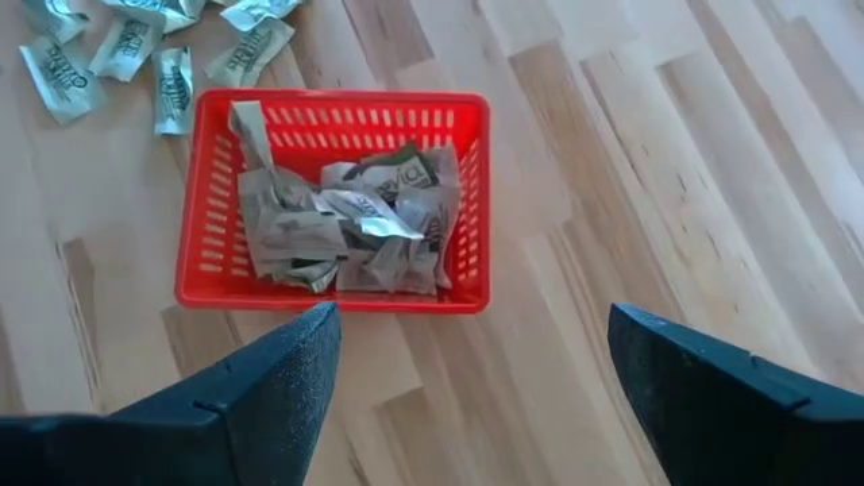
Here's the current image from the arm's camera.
### How far apart sideways are the gripper tips and the red perforated plastic basket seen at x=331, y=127, and in what direction? Round it.
left by 0.07 m

### How far apart sideways are the gripper tips and the packet seen at x=68, y=83, and in what direction? Round it.
left by 0.26 m

### I want to point straight at the red perforated plastic basket. In my camera view, up or down?
up

### How far must the end effector move forward until its tips are level with the red perforated plastic basket? Round it.
approximately 0.17 m

### Would moving the gripper 0.4 m in its pointing direction leave it still before the packet seen at x=68, y=83? True or false?
false

### which way in the cam pic up or down so the jaws face the packet seen at x=68, y=83
up

